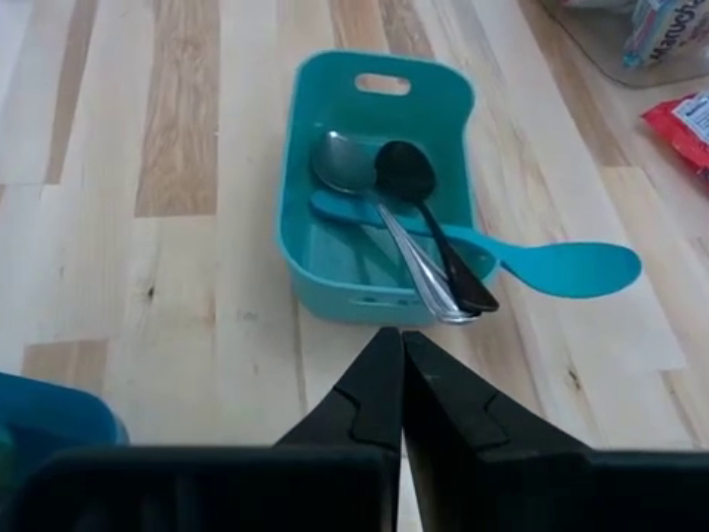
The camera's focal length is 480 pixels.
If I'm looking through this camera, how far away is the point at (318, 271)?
273 millimetres

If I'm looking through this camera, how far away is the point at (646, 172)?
349 millimetres

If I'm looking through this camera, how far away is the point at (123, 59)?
341 millimetres

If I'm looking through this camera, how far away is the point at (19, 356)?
231 millimetres

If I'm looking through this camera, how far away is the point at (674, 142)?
351 millimetres

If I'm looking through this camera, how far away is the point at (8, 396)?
171 millimetres

